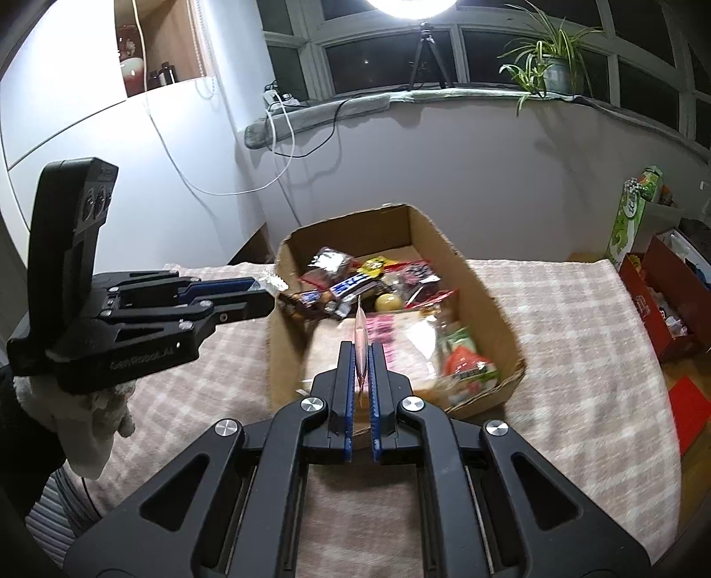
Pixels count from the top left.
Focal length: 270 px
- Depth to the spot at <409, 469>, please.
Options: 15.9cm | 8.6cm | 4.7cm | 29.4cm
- 15.9cm
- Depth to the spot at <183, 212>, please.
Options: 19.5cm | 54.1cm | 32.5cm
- 54.1cm
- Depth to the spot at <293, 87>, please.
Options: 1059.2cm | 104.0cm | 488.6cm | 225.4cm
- 104.0cm
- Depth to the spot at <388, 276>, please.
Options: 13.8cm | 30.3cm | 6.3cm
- 30.3cm
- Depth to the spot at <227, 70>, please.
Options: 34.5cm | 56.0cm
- 56.0cm
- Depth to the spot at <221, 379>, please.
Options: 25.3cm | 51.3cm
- 25.3cm
